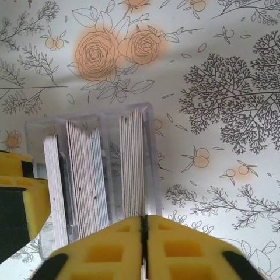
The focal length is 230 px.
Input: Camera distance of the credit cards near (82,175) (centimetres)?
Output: 13.3 centimeters.
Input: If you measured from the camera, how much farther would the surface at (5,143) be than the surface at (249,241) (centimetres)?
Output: 6.2 centimeters.
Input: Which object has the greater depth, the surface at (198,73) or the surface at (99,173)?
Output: The surface at (198,73).
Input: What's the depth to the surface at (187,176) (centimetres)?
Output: 17.6 centimeters.
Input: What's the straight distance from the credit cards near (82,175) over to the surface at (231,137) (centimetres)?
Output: 10.7 centimeters.
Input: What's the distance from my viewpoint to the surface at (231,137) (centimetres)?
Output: 16.4 centimeters.
